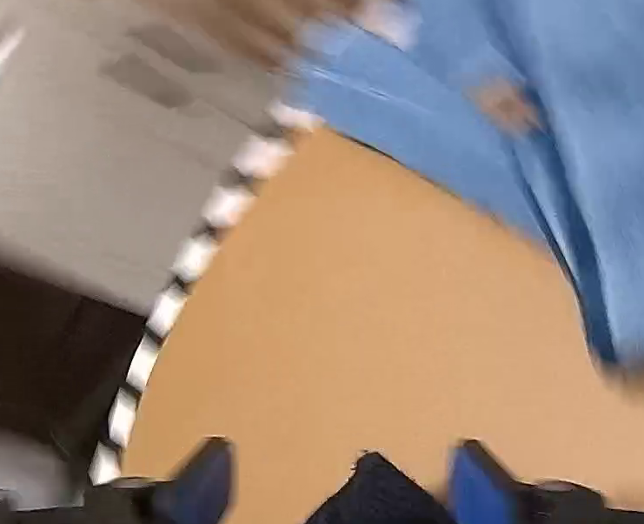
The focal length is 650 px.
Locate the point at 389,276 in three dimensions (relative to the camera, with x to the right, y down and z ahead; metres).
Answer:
(0.034, 0.007, 0.326)

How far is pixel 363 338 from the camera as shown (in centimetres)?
32.1

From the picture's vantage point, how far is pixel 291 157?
1.396 ft

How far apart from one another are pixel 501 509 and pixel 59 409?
6.839 feet

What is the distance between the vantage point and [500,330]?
0.27 metres

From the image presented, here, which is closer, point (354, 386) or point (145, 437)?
point (354, 386)

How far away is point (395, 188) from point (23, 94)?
2.544 feet

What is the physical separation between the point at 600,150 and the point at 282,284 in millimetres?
223

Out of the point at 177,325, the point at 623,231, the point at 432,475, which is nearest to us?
the point at 623,231

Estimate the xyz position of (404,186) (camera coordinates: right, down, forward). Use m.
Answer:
(0.044, -0.041, 0.343)

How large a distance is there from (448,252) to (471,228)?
1.6 centimetres

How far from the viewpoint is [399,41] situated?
15.00 inches

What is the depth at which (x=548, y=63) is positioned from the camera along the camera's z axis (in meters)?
0.20

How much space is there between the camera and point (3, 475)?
72.50 inches

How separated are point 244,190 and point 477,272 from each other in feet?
0.69

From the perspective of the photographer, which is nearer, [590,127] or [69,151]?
[590,127]

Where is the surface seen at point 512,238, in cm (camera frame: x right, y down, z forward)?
(8.5, -1.1, 28.3)

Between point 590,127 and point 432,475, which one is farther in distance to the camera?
point 432,475

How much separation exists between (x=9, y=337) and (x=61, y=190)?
2.846 ft

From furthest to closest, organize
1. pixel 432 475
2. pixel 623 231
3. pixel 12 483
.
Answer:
pixel 12 483 → pixel 432 475 → pixel 623 231

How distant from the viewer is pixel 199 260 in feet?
1.49

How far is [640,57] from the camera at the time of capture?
0.18 m

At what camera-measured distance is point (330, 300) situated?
1.142 ft
